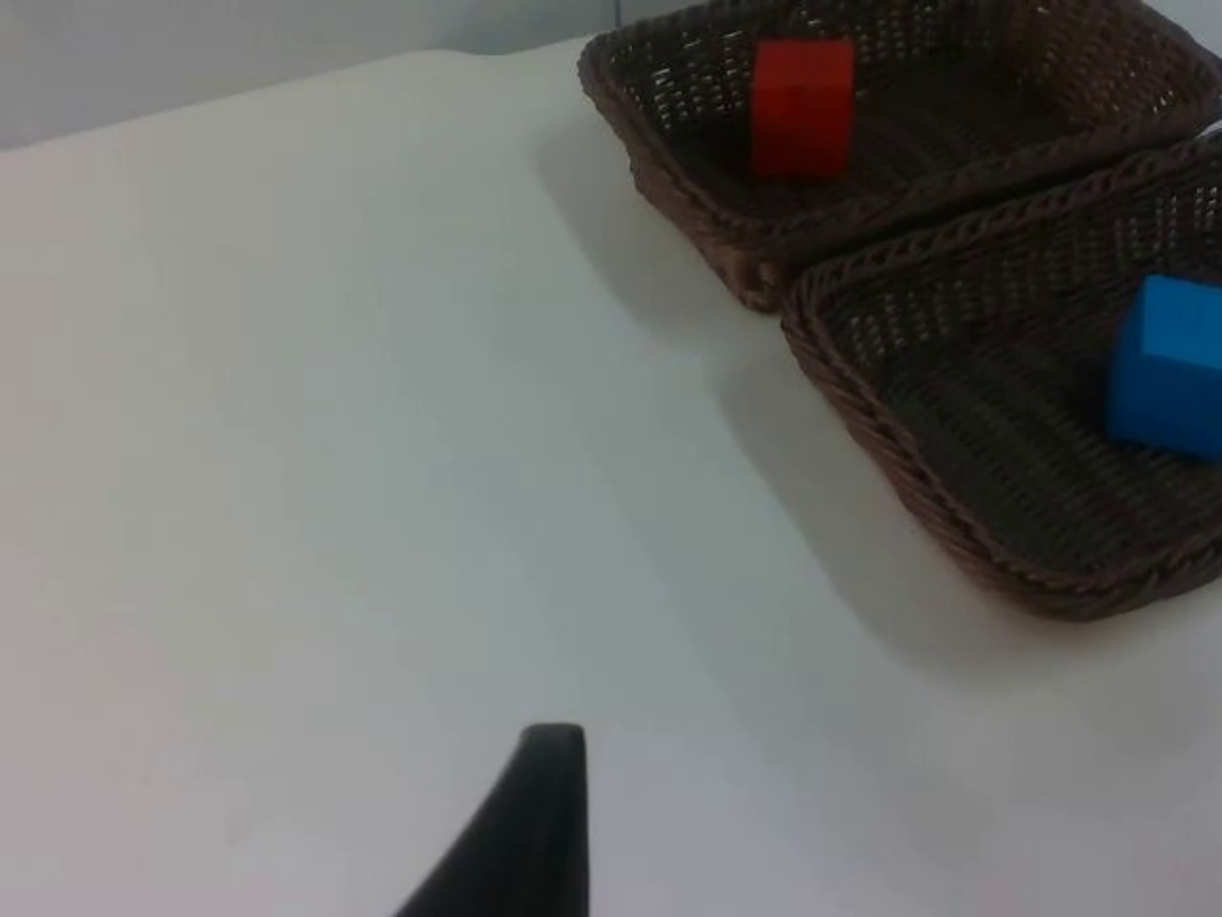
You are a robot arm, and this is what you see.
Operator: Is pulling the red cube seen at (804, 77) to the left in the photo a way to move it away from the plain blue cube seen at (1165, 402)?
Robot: Yes.
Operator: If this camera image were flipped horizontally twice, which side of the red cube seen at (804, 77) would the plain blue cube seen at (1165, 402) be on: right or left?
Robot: Right.
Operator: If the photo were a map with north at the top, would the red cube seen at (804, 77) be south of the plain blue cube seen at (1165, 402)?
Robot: No.
